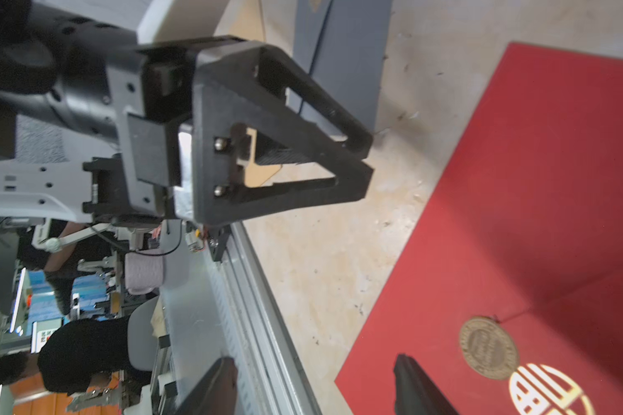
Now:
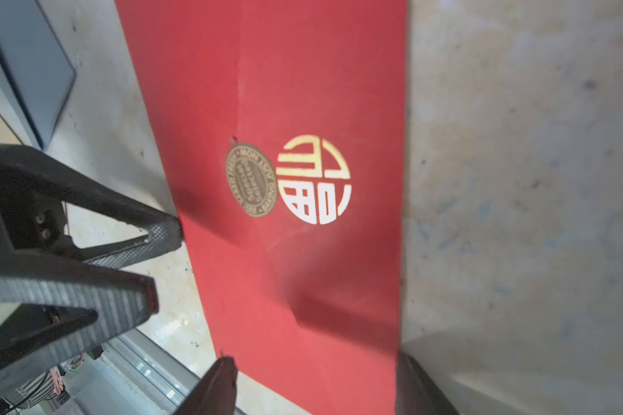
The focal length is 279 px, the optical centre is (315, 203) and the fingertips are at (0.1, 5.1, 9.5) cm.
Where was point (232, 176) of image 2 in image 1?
[469, 329]
